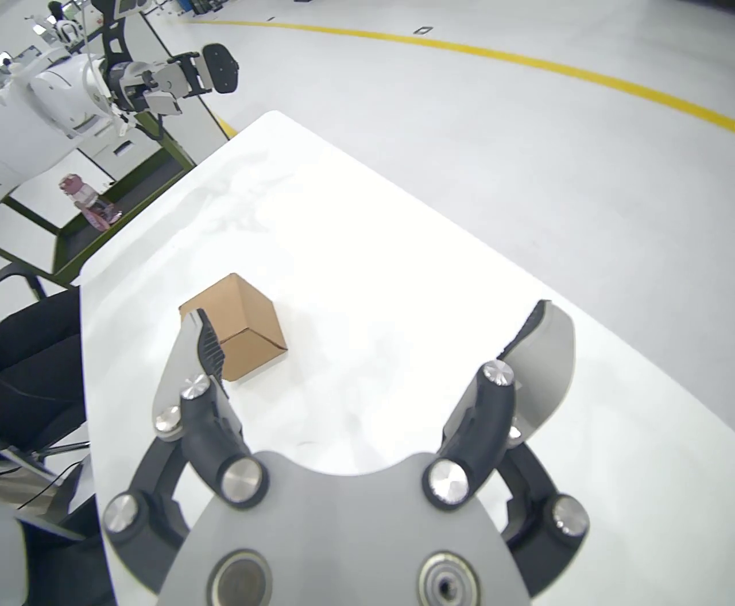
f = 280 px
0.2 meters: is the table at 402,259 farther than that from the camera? Yes.
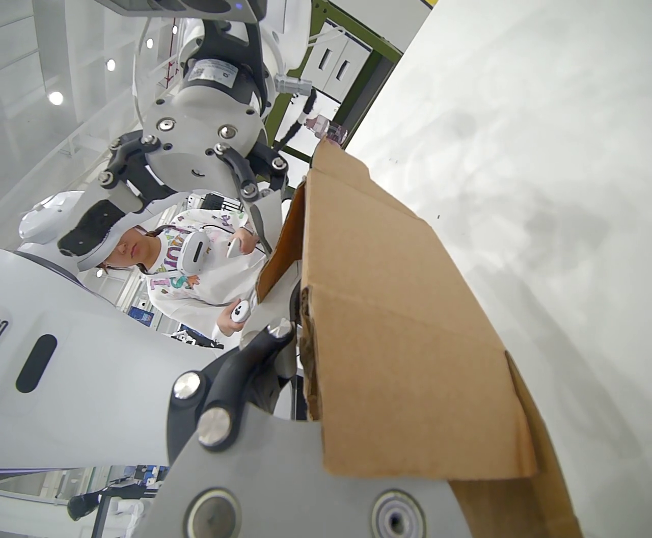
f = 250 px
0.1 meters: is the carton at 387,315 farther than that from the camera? No.
